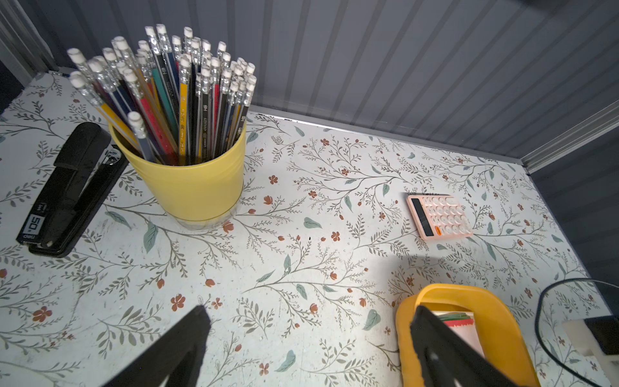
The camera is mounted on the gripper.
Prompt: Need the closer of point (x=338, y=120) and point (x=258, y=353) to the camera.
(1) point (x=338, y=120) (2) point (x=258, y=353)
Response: 2

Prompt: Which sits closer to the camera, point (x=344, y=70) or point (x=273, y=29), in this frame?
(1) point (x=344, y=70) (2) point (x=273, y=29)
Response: 2

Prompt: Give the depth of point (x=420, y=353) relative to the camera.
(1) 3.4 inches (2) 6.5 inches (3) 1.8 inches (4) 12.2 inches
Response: 1

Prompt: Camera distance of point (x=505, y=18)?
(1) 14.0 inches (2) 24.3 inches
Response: 1

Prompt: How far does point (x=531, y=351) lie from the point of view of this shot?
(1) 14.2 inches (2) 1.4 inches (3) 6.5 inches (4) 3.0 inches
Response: 1

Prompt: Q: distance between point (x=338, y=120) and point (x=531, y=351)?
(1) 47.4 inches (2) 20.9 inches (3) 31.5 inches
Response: 2

